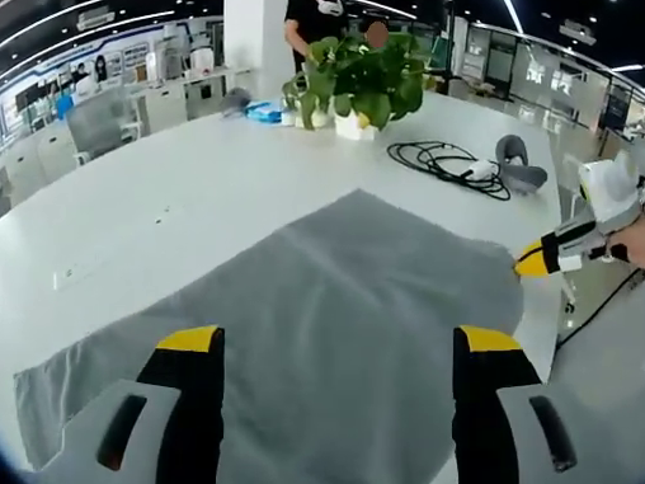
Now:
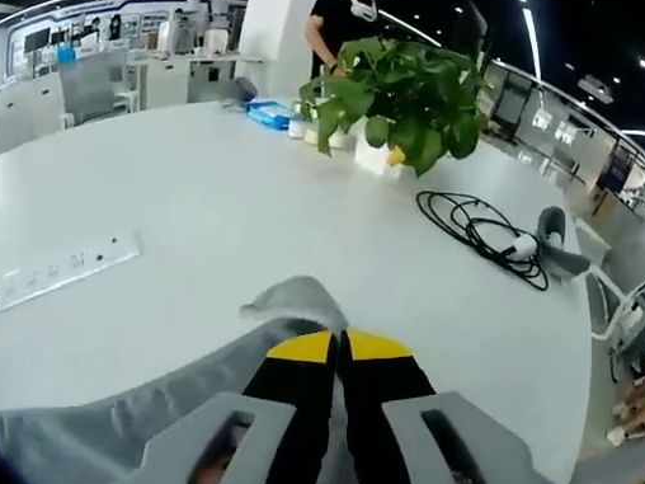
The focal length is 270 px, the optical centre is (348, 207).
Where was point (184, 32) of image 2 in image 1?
[171, 58]
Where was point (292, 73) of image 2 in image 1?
[277, 75]
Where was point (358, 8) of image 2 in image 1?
[325, 6]
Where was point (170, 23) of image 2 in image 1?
[155, 53]
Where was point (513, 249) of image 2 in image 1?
[470, 171]
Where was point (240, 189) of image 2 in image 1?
[251, 166]
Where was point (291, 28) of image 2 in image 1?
[269, 35]
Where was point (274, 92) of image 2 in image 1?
[265, 94]
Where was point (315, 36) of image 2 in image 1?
[294, 37]
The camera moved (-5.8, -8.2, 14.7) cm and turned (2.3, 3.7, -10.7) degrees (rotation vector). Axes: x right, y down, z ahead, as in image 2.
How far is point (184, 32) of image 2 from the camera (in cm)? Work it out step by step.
In image 1: (171, 58)
Lens distortion: too large to triangulate
Depth by eye: about 224.8 cm
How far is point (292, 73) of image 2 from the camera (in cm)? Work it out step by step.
In image 1: (277, 75)
Lens distortion: too large to triangulate
Depth by eye: about 282.2 cm
